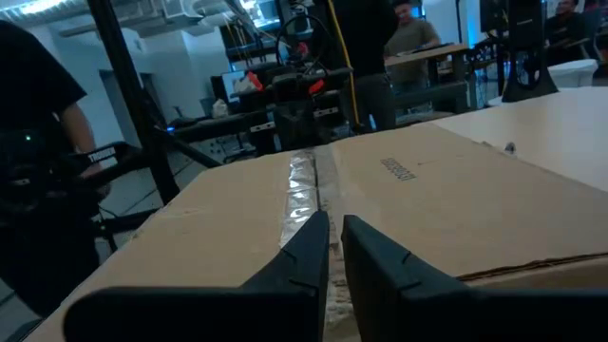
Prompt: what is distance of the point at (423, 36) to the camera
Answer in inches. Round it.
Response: It's about 113 in away.

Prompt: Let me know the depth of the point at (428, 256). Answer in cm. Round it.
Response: Its depth is about 15 cm.

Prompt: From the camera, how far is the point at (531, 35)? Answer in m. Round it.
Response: The camera is 1.58 m from the point at (531, 35).

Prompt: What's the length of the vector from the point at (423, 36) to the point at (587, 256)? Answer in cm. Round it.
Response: They're about 321 cm apart.

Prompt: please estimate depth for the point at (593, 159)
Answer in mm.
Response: It's about 601 mm away.

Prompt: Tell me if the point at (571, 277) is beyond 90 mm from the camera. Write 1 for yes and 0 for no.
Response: 1

